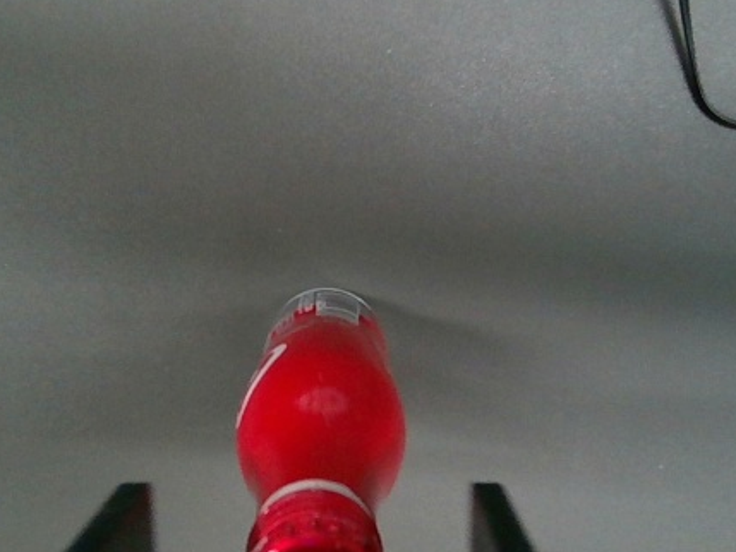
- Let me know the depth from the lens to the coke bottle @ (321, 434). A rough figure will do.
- approx. 168 millimetres
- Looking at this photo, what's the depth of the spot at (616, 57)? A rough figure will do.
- approx. 291 millimetres
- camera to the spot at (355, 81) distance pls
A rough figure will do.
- approx. 286 millimetres
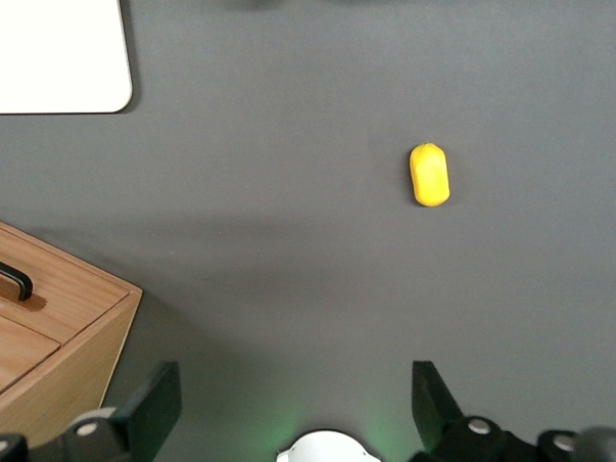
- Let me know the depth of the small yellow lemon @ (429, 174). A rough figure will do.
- approx. 484 millimetres
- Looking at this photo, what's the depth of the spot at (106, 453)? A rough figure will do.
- approx. 86 millimetres
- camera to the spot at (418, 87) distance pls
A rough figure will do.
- approx. 495 millimetres
